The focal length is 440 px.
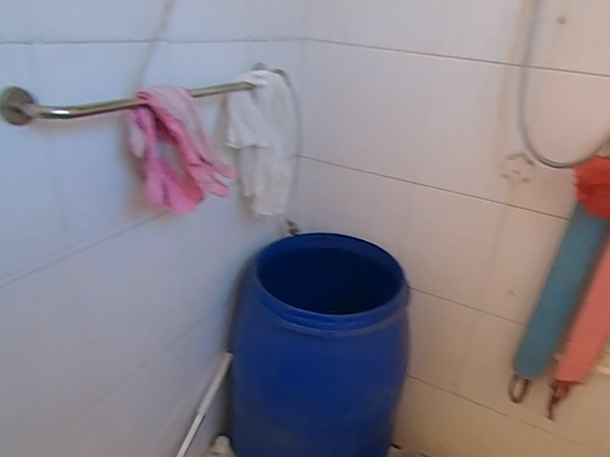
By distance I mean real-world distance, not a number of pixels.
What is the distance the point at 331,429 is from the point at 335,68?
0.995 m

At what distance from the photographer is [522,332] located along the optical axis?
46.55 inches

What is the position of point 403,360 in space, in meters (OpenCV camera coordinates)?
(0.254, 0.340, 1.118)

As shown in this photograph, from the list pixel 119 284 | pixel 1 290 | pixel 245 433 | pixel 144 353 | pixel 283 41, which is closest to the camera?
pixel 1 290

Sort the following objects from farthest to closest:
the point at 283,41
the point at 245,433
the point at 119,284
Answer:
1. the point at 245,433
2. the point at 283,41
3. the point at 119,284

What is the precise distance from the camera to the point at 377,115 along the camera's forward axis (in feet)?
4.008

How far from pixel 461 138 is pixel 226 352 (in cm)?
88.1

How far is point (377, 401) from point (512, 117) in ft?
2.570

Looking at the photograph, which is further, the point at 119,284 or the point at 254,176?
the point at 254,176

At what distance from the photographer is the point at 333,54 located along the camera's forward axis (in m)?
1.155

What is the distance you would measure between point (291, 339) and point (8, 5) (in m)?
0.922

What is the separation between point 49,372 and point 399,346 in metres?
0.759

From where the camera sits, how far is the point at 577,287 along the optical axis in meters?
1.035

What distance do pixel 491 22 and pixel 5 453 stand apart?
1.302 metres

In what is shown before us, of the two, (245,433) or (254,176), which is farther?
(245,433)

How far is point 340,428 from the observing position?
1.212 metres

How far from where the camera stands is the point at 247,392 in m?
1.304

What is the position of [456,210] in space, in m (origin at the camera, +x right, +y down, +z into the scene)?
(0.422, -0.050, 1.198)

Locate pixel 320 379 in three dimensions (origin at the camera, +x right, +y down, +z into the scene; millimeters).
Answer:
(45, 412, 1202)

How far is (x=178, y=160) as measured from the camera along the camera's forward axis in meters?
0.807

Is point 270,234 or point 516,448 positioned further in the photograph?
point 516,448

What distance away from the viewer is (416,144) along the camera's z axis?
1207 mm

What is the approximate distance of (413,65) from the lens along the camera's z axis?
1133 millimetres
